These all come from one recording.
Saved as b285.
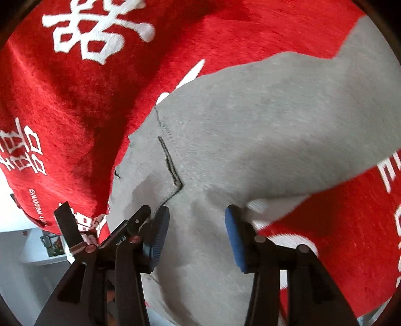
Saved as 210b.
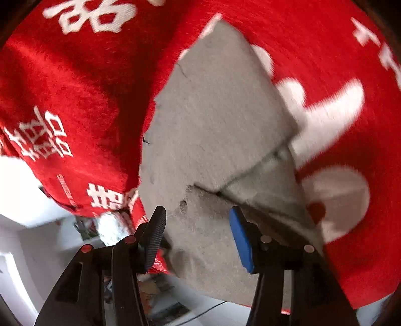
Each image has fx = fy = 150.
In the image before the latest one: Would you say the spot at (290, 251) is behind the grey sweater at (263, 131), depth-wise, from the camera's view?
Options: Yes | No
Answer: No
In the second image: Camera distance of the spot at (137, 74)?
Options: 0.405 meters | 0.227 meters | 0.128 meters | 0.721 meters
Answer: 0.227 meters
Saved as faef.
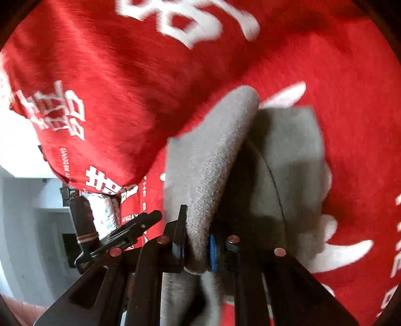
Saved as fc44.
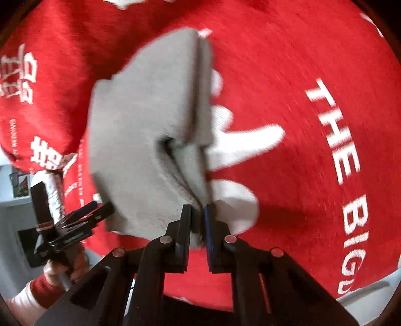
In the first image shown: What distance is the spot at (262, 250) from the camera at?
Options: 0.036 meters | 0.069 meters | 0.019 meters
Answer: 0.069 meters
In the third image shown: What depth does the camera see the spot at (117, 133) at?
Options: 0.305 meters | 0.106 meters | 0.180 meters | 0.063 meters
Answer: 0.305 meters
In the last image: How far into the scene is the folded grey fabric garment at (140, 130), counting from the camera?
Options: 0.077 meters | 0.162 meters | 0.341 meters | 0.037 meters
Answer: 0.162 meters
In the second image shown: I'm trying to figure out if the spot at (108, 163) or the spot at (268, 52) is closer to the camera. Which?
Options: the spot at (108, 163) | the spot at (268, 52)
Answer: the spot at (268, 52)
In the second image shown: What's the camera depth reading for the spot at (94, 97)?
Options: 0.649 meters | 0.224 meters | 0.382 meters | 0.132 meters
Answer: 0.224 meters
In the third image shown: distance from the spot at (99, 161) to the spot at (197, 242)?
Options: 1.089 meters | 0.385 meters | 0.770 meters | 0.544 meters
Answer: 0.544 meters
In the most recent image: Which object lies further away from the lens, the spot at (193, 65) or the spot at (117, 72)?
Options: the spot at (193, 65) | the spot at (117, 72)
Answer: the spot at (117, 72)
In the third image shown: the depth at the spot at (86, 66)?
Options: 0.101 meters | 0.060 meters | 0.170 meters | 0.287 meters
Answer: 0.170 meters
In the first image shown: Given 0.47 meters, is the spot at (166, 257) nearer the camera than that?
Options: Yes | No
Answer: Yes
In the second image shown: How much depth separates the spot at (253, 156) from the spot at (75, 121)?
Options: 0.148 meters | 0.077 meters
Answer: 0.148 meters
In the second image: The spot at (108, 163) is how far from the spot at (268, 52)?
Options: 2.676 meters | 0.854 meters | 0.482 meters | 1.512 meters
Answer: 0.482 meters
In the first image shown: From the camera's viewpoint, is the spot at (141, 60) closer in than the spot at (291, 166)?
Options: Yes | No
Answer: No
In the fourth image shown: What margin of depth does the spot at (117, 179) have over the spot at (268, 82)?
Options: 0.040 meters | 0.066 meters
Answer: 0.066 meters
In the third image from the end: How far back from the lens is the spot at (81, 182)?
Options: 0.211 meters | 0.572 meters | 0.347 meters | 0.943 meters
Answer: 0.572 meters
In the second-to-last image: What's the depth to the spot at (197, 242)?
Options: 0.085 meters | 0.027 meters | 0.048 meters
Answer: 0.085 meters
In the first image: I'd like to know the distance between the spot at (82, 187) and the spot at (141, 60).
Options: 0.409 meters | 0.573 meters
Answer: 0.409 meters
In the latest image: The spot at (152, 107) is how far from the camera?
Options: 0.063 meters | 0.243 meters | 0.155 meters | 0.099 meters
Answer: 0.155 meters
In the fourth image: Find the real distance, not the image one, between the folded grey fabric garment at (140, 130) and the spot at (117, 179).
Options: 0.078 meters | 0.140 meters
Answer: 0.078 meters
